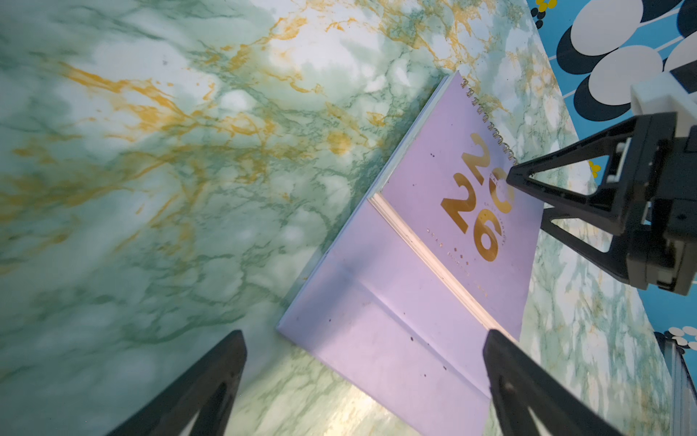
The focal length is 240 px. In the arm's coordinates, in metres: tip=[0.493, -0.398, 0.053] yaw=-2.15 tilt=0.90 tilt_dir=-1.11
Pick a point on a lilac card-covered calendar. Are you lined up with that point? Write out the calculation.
Lilac card-covered calendar: pixel (419, 277)
Going straight down, the gripper lands at: (328, 330)
Error right in the image ≈ 0.060 m
Error up in the image ≈ 0.023 m
Image right, in the arm's axes = (cos(yaw), sin(yaw)) = (cos(-2.15), sin(-2.15)) = (-0.547, -0.837)
Image up, in the arm's axes = (-sin(yaw), cos(yaw)) = (0.837, -0.547)
Move = error right × image right + error up × image up = 0.060 × (-0.547, -0.837) + 0.023 × (0.837, -0.547) = (-0.014, -0.063) m
Goal = tip + move = (0.493, -0.398) + (-0.014, -0.063) = (0.479, -0.461) m
Distance to move = √((-0.014)² + (-0.063)²) = 0.065 m
Lined up (within 0.02 m)? 0.065 ≥ 0.02, so no
